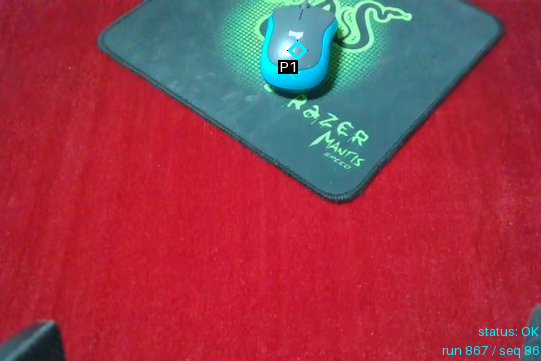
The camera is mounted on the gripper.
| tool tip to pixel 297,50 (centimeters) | 34.2 |
